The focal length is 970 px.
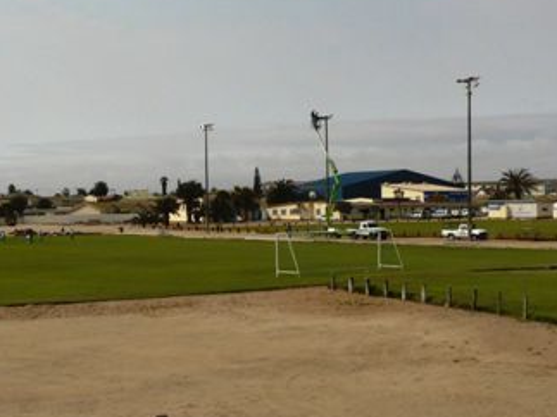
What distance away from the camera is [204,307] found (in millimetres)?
39971

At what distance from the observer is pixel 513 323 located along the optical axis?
1281 inches

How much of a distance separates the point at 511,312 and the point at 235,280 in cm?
2075

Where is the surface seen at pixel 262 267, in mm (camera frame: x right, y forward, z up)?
(-963, 61048, -3683)

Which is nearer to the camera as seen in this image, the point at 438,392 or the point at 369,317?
the point at 438,392

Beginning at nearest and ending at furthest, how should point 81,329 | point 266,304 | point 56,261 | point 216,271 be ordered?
point 81,329, point 266,304, point 216,271, point 56,261

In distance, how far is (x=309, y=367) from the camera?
25.8 metres

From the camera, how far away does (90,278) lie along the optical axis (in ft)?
183

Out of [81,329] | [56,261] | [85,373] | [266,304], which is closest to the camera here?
[85,373]

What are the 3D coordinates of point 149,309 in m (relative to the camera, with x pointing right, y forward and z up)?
(-5.19, 39.55, -4.03)

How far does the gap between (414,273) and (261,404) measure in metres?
33.4

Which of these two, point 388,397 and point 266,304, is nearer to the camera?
point 388,397

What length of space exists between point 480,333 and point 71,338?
13.1 meters

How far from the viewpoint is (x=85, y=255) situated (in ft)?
264

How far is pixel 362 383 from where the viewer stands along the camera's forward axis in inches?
926

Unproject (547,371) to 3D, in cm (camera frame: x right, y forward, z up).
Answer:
(663, 2432, -401)

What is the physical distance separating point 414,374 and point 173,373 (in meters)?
6.14

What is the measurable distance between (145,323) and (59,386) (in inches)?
462

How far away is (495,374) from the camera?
78.8ft

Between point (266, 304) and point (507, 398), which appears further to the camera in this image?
point (266, 304)

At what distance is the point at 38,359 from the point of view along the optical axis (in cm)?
2797

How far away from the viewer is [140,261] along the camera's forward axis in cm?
7178

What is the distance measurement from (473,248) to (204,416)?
6173 cm
